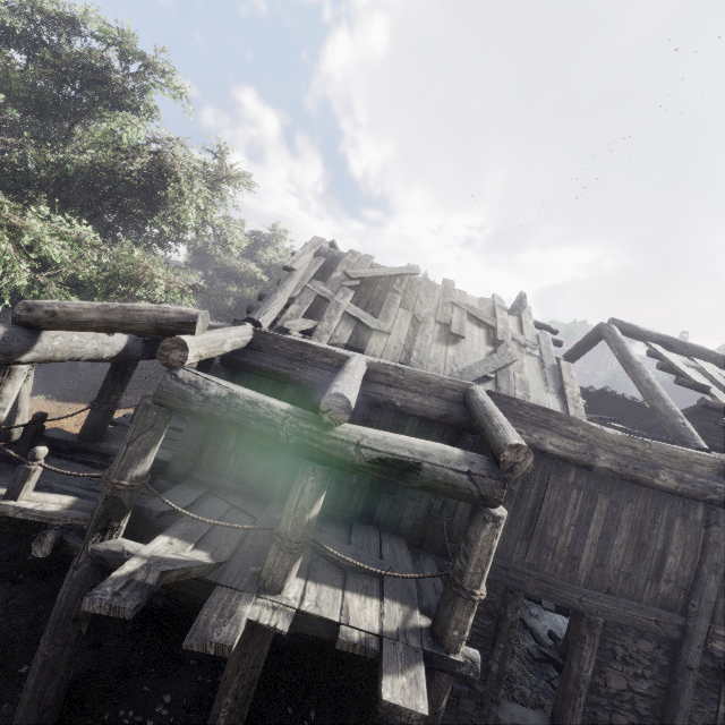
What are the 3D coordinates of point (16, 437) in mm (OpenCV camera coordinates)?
(-11426, 2487, 11969)

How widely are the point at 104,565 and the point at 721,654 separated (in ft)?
33.3

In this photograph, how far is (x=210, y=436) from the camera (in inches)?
269

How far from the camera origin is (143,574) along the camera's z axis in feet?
12.1

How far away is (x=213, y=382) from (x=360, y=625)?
139 inches

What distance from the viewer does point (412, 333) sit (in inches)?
341

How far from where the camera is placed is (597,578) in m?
6.57

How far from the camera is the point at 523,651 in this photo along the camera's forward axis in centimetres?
992

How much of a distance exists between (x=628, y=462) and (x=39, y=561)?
37.8ft

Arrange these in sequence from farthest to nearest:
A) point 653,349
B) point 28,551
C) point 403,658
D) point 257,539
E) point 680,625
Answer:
point 653,349, point 28,551, point 680,625, point 257,539, point 403,658

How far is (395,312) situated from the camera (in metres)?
8.99

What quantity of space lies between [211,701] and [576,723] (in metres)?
6.28

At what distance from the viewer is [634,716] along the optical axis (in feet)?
21.2

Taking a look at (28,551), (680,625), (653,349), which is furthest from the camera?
(653,349)

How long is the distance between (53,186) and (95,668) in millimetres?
11179

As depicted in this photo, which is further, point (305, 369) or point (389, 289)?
point (389, 289)

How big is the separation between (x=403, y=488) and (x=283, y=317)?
435 centimetres

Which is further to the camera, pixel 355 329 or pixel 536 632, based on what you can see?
pixel 536 632

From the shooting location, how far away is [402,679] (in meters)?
3.88

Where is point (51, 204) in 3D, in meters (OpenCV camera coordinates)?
(-8.06, -4.10, 9.40)

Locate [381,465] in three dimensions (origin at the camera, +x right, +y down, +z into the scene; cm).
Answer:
(23, 127, 450)

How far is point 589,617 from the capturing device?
651 centimetres

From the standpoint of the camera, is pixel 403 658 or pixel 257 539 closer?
pixel 403 658
